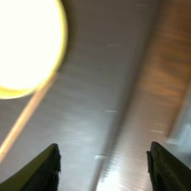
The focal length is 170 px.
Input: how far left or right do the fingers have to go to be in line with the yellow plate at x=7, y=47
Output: Left 15.2 centimeters
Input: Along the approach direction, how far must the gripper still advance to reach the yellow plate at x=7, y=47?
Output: 20.9 centimeters
